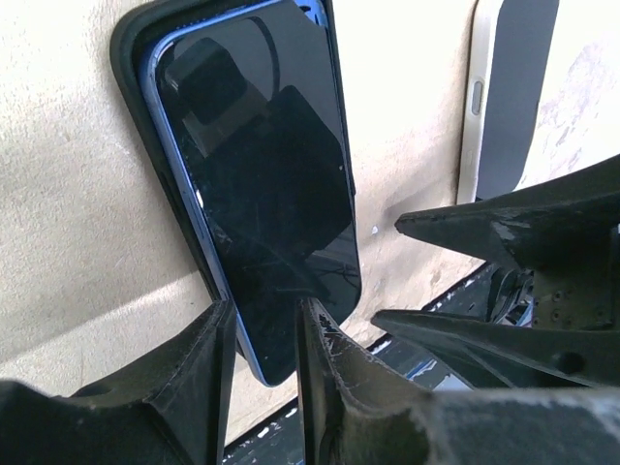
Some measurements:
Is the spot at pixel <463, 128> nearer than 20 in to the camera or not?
Yep.
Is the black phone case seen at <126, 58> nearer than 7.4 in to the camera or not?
Yep.
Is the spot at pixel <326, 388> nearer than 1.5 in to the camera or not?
Nope.
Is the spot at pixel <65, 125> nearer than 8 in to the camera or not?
Yep.
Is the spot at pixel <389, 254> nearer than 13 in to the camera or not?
Yep.
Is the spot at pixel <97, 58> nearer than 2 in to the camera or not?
Nope.
